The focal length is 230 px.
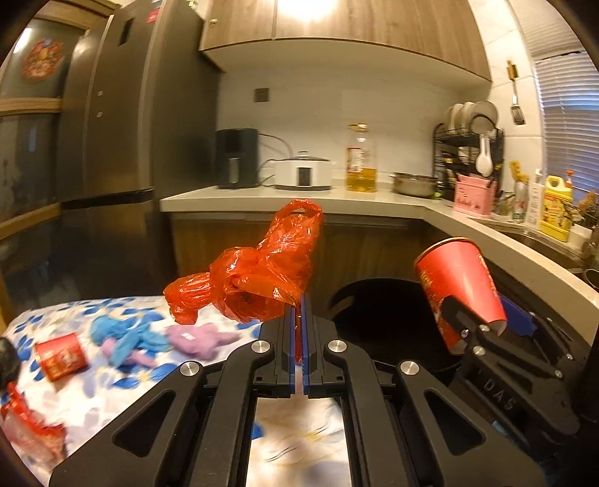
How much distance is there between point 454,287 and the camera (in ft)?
0.469

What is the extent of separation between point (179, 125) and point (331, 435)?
1.126m

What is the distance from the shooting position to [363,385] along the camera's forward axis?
0.060m

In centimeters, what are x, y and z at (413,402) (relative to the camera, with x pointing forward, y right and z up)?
(5.0, 3.4, -4.6)

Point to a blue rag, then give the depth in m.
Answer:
(124, 337), 0.243 m

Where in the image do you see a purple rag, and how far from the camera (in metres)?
(195, 337), 0.291 metres

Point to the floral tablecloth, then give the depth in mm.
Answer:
[124,378], 209 mm

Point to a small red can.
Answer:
(62, 356)

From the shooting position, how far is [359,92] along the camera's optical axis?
110.0 cm

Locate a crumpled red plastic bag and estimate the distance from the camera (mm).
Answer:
(258, 277), 146 mm

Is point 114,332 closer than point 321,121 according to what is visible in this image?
Yes

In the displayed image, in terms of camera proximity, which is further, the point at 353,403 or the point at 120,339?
the point at 120,339

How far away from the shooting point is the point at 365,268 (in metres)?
0.839

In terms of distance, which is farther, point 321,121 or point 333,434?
point 321,121

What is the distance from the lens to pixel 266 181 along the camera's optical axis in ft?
4.012

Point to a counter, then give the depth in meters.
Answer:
(337, 202), 0.750 meters

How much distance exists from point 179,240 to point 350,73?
4.212ft

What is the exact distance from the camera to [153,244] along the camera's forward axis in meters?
0.758

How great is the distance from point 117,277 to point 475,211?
1.444m

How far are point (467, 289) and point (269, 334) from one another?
0.467 feet

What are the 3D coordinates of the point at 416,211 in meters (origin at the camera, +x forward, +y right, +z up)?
(0.726, 0.414, 0.119)

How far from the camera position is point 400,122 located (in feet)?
3.728

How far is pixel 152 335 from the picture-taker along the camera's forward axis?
29.3 cm
